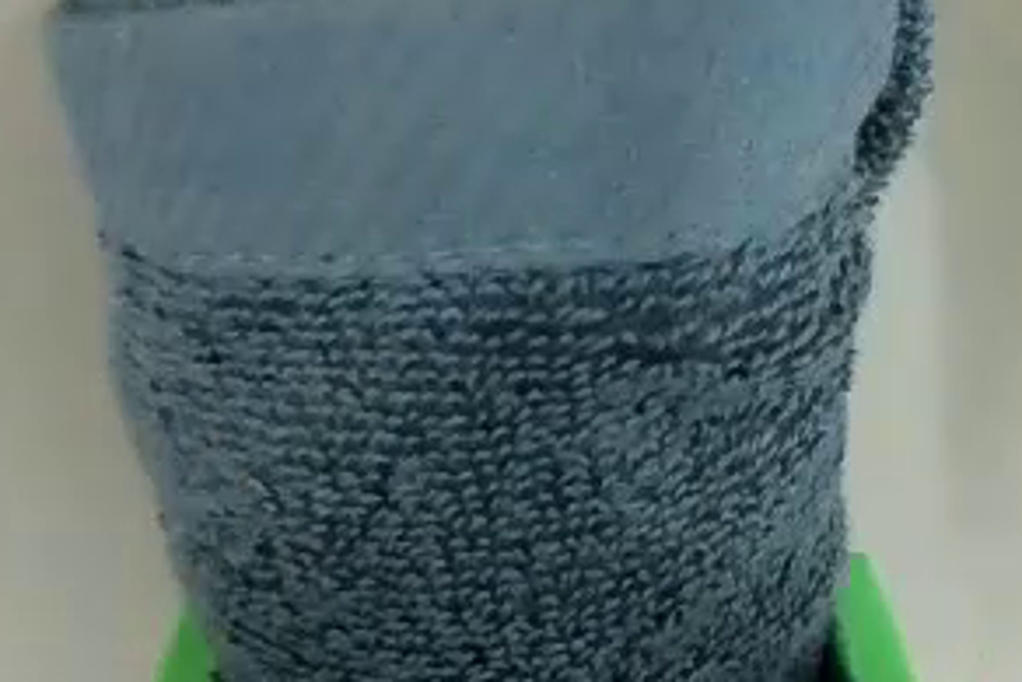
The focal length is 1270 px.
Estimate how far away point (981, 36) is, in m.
0.19
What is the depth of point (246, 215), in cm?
9.0
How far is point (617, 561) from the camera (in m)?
0.10
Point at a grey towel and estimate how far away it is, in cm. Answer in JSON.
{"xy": [495, 50], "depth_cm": 8.5}
